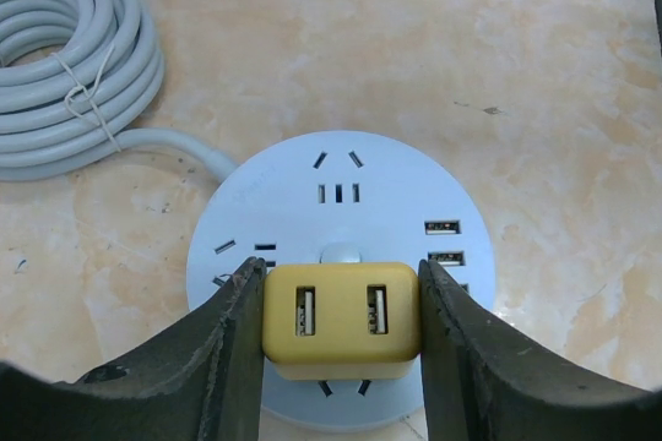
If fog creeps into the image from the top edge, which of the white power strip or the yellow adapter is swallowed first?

The white power strip.

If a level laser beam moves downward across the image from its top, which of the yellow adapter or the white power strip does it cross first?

The white power strip.

